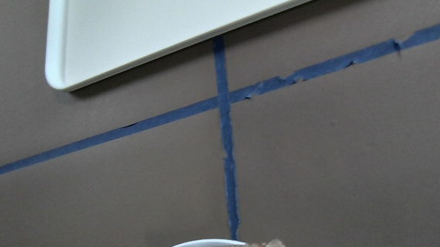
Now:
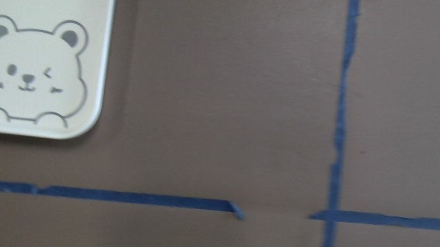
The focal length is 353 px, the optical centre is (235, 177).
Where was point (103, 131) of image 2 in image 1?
out of view
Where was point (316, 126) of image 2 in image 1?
out of view
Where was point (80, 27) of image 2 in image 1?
out of view
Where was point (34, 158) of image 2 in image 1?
[300, 25]
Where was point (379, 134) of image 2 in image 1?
out of view
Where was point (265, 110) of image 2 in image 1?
out of view
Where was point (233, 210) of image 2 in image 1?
out of view
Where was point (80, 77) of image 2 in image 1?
out of view
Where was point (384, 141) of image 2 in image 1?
out of view
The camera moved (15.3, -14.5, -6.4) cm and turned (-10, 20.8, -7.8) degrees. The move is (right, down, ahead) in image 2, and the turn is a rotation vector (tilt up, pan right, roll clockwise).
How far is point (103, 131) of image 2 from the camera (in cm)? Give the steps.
Match in image 1: out of view, so can't triangulate
Depth by eye ~ 30.9 cm
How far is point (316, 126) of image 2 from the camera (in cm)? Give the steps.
Match in image 1: out of view, so can't triangulate
Depth by eye ~ 29.4 cm
